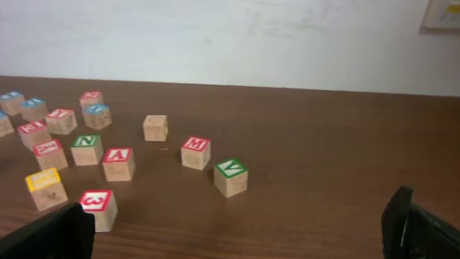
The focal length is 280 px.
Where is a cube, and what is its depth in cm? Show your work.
Position in the image: (46, 187)
Opposite edges: (40, 172), (53, 205)
Apparent span = sqrt((53 - 40)^2 + (205 - 172)^2) = 35 px
Physical span ≈ 4.0 cm
Distance from the camera = focal length * physical span / apparent span = 280 * 4.0 / 35 = 32.0 cm
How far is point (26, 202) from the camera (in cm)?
32.4
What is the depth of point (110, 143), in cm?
43.0
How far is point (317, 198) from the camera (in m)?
0.337
